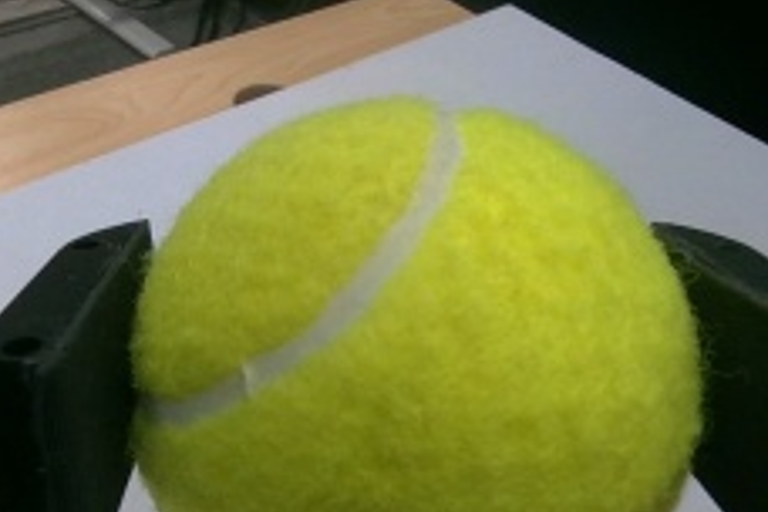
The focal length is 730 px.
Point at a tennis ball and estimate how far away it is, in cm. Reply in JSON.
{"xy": [416, 341], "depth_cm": 7.1}
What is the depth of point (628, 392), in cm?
7.5
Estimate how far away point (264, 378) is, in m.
0.076
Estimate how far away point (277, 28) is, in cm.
56.9
